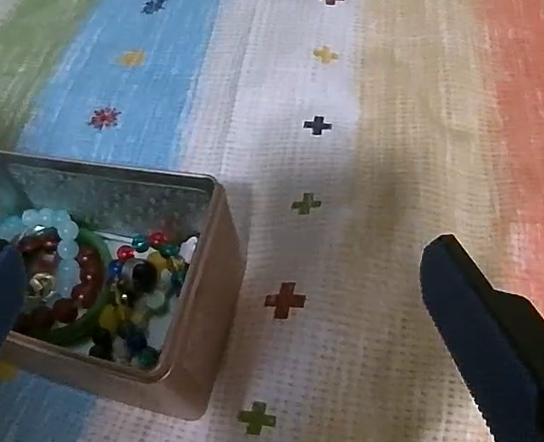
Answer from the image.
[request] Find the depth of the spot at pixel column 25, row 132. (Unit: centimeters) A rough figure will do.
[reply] Approximately 33 centimeters.
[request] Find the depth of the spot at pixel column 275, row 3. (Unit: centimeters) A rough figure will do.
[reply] Approximately 36 centimeters.
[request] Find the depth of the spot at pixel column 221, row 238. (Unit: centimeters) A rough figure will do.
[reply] Approximately 22 centimeters.
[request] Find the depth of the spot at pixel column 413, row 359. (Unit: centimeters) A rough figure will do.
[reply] Approximately 23 centimeters.
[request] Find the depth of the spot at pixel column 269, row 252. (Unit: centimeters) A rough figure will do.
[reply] Approximately 27 centimeters.
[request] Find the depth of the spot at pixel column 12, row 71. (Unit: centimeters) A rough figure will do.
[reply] Approximately 36 centimeters.
